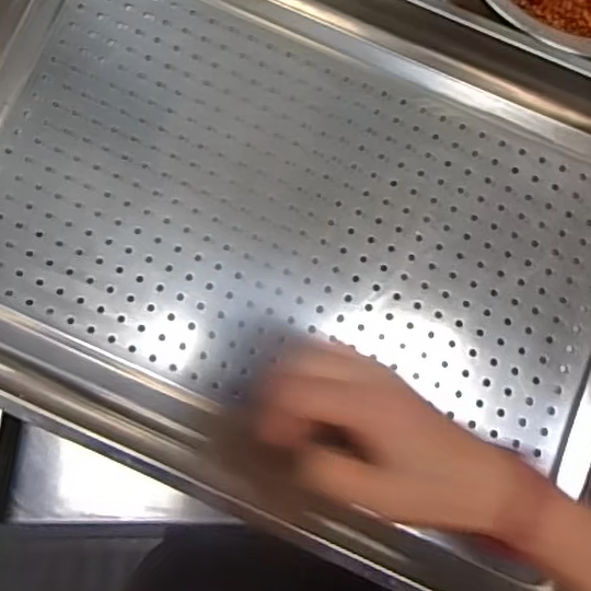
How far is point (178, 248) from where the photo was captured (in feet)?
1.58

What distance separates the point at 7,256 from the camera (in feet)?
1.52

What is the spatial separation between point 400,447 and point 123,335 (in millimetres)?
233

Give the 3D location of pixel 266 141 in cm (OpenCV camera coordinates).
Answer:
(-2.5, -12.5, 48.7)

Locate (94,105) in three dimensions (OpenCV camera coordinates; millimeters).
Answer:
(-161, -152, 468)

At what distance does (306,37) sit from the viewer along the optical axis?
1.586ft

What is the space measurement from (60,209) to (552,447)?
41.2cm

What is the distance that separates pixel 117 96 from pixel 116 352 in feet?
0.66

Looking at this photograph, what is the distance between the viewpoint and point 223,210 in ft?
1.60

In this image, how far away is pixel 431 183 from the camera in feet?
1.65

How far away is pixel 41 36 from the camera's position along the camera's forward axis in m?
0.46

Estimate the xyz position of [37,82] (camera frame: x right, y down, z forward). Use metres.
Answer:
(-0.206, -0.171, 0.463)

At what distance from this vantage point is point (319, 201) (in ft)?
1.61

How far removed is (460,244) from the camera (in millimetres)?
505

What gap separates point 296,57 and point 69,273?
24.7 centimetres

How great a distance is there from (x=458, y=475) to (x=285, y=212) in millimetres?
236

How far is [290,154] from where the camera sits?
48.9 centimetres

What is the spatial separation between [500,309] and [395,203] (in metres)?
0.12
